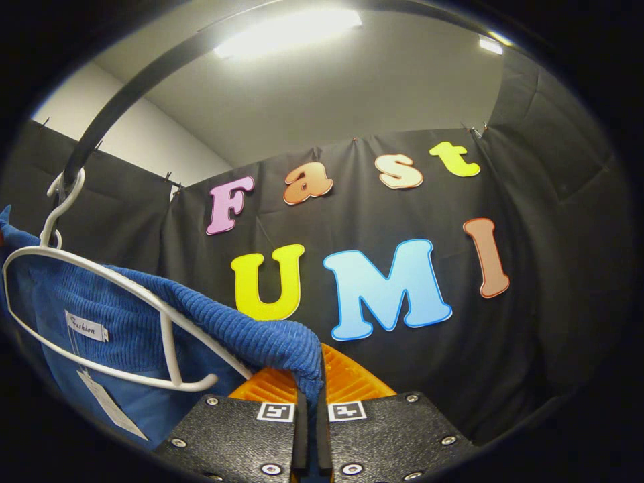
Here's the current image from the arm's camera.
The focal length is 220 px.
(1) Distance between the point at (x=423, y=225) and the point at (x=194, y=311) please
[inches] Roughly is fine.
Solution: 27 inches.
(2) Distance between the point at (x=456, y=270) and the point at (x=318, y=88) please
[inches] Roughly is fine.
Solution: 76 inches.
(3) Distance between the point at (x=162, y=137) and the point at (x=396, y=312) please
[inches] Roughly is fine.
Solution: 91 inches.
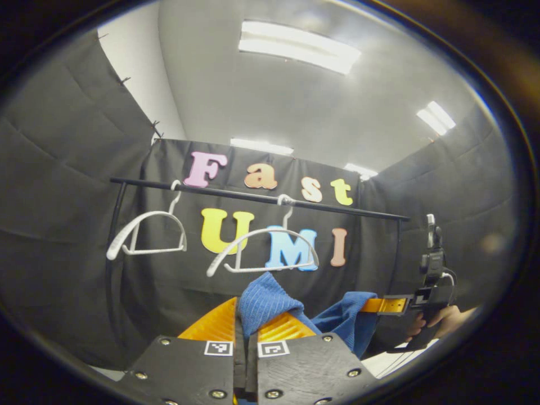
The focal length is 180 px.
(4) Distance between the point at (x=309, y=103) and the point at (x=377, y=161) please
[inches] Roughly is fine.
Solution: 69 inches.
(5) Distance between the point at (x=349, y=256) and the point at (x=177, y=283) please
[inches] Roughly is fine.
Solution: 46 inches.
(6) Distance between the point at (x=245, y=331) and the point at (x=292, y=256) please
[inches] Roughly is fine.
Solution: 42 inches.
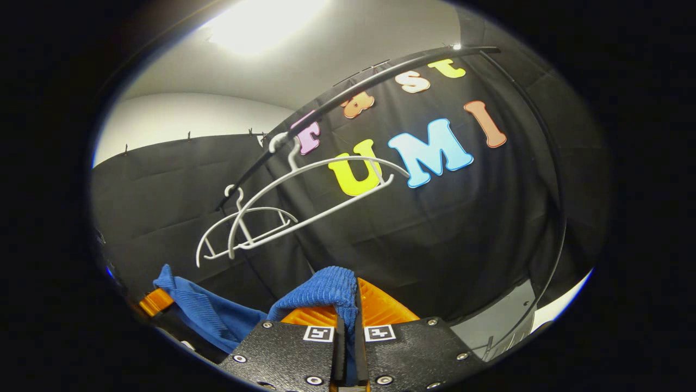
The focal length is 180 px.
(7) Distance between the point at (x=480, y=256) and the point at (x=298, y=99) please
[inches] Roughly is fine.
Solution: 113 inches.
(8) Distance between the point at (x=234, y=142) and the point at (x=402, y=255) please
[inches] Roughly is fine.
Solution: 56 inches.
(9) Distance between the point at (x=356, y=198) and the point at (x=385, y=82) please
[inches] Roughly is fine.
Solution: 39 inches.
